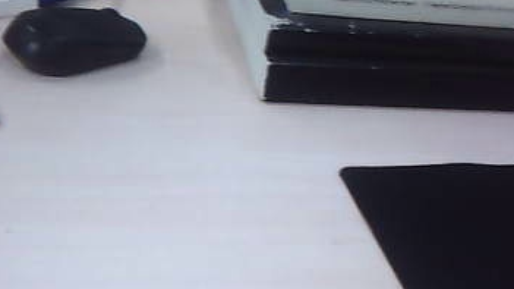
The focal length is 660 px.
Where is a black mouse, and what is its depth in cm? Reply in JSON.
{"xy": [54, 40], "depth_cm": 42.6}
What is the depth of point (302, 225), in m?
0.343
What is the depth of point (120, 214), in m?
0.333
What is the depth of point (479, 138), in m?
0.436
